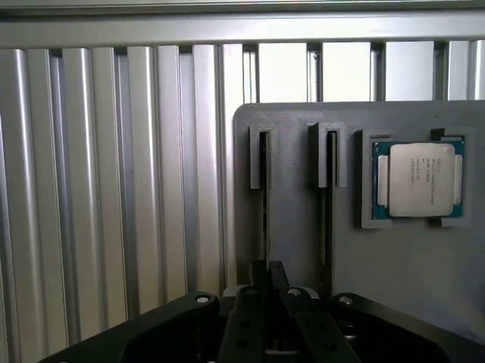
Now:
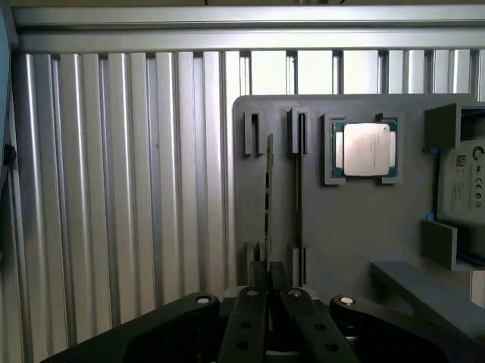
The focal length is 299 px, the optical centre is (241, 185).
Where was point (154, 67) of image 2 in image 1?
[125, 65]
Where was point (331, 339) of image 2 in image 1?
on the gripper
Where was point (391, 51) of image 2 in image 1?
[452, 42]
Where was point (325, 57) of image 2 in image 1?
[360, 50]
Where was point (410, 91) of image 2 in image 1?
[477, 96]
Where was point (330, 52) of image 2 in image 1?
[367, 44]
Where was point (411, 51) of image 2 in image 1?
[479, 42]
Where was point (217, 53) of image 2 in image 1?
[211, 46]
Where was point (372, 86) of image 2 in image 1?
[424, 89]
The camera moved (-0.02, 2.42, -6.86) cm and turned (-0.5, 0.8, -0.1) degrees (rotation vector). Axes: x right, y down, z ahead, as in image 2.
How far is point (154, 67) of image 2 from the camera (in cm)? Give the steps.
Same point in image 1: (125, 65)
Lens distortion: small
Corrected for the turn = (125, 65) rotated by (0.5, -0.8, 0.1) degrees = (120, 61)
Disparity in x = 120 − 154 = -34 px
Pixels from centre = 120 − 241 = -121 px
Depth = (focal length × move right − pixels from centre × move ahead) / disparity = (299 × (-0.02) − (-121) × (-6.86)) / (-34) = (-5.98 − 830.06) / (-34) = -836.04 / (-34) = 24.6 cm
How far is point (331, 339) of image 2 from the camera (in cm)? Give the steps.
Same point in image 1: it moves with the camera, so can't triangulate
Depth ≈ 7.7 cm
